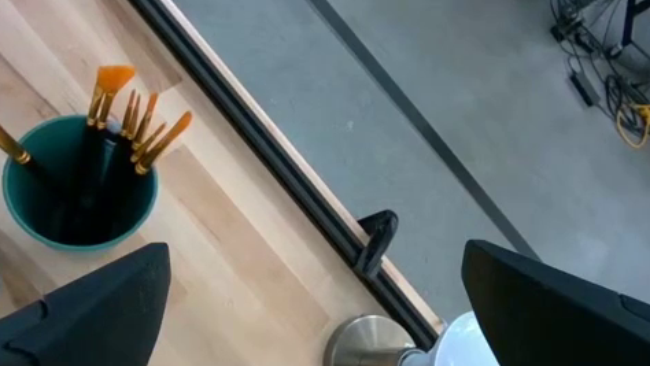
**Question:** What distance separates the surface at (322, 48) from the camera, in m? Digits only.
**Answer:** 1.720

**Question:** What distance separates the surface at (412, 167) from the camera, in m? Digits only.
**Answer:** 1.738

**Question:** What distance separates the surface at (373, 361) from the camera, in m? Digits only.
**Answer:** 0.413

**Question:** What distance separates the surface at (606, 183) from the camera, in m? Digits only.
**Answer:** 2.310

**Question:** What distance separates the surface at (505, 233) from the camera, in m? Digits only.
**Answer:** 1.868

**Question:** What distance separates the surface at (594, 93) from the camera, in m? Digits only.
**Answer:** 2.470

